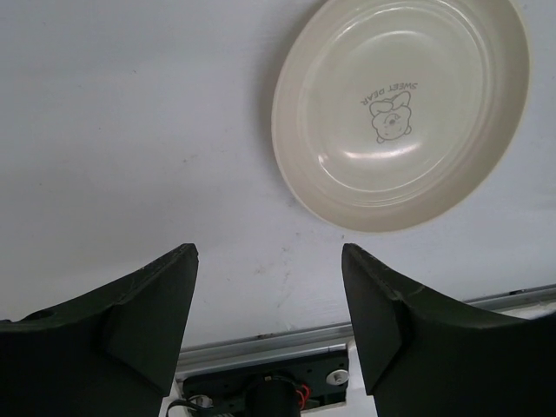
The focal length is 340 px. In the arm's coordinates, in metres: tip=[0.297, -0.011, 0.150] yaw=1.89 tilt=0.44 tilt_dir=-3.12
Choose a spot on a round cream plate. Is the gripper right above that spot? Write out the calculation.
Round cream plate: at (400, 99)
Spot straight below the gripper: (249, 156)
Offset right in the image ≈ 0.119 m
Offset up in the image ≈ 0.041 m
Image right, in the arm's axes = (cos(yaw), sin(yaw)) = (cos(1.89), sin(1.89)) = (-0.314, 0.949)
Image up, in the arm's axes = (-sin(yaw), cos(yaw)) = (-0.949, -0.314)
Move = offset right × image right + offset up × image up = 0.119 × (-0.314, 0.949) + 0.041 × (-0.949, -0.314) = (-0.076, 0.100) m
Goal = tip + move = (0.297, -0.011) + (-0.076, 0.100) = (0.221, 0.089) m
Distance to move = √((-0.076)² + 0.100²) = 0.126 m
Lined up (within 0.02 m)? 0.126 ≥ 0.02, so no
